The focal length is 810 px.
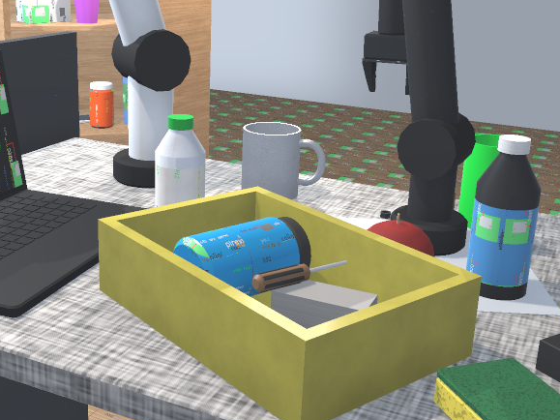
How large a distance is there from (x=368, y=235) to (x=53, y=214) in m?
0.410

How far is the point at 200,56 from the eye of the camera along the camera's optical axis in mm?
2131

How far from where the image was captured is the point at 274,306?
72.5cm

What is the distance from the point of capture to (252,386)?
0.628 metres

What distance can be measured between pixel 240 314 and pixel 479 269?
312 mm

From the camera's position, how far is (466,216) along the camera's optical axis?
1032 millimetres

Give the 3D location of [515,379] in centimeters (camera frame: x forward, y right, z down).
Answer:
(62.6, 17.8, 12.8)

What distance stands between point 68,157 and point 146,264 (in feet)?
1.954

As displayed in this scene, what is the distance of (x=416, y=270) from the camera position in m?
0.731

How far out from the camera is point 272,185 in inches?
42.83

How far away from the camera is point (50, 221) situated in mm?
953

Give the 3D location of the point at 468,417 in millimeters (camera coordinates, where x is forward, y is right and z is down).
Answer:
(598, 136, 150)

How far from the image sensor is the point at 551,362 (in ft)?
2.253

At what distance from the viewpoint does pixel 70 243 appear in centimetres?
88.9

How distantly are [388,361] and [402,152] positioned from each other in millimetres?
339

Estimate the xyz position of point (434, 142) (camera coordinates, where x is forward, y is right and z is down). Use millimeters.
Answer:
(899, 170, -74)
